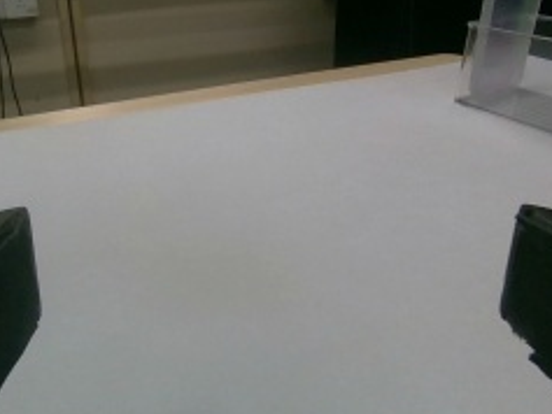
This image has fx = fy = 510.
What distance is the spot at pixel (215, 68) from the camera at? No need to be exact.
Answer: approximately 172 centimetres
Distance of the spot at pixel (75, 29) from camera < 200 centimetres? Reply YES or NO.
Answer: YES
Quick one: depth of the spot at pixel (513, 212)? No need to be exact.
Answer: approximately 32 centimetres
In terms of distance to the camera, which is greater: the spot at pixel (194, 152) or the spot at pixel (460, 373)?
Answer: the spot at pixel (194, 152)
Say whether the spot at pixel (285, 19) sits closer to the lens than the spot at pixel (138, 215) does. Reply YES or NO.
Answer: NO
